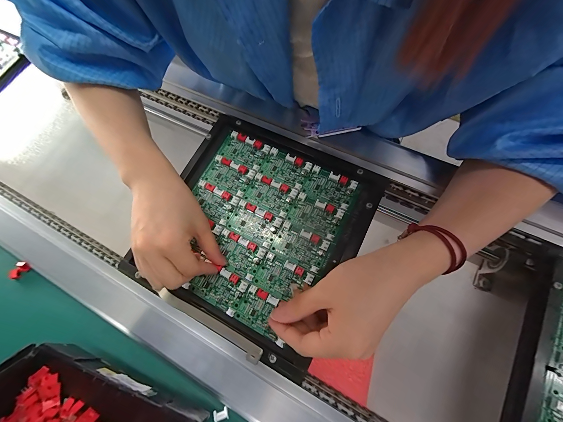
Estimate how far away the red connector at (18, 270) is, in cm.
28.0
